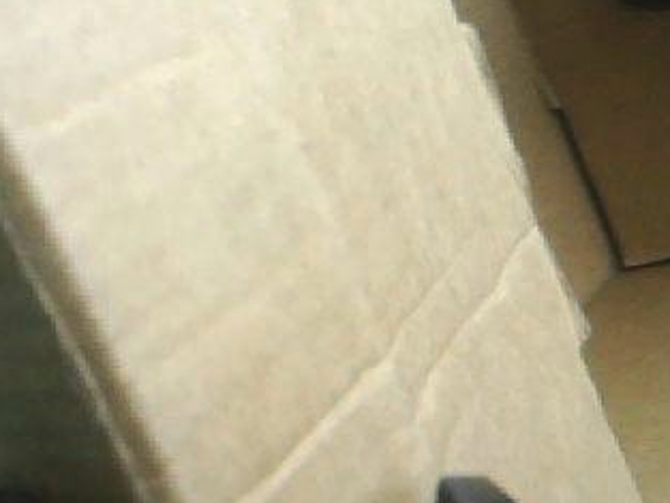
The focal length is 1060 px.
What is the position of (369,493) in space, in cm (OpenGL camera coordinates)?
(0.4, -3.0, -13.0)

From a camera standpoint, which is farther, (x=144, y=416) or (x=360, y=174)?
(x=360, y=174)

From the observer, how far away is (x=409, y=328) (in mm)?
151

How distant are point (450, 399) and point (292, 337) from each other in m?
0.04

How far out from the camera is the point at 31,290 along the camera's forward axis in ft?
0.31

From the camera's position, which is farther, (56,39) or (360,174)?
(360,174)

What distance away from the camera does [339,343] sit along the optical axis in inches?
5.22

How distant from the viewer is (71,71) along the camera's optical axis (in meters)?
0.10

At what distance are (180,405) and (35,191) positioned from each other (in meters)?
0.03

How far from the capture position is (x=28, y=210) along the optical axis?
0.09 metres

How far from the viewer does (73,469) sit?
0.10 m

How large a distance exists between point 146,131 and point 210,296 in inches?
0.74

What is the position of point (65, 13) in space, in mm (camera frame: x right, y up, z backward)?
(-26, 23, -103)

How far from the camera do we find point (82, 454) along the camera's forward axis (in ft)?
0.33

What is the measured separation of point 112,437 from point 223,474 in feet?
0.05

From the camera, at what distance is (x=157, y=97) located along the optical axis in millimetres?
113

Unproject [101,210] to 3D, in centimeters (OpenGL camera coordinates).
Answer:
(-2.2, 0.4, -10.0)

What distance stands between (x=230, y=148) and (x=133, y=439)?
0.128 ft

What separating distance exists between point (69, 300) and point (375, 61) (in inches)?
3.27

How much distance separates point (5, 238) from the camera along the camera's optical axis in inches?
3.68
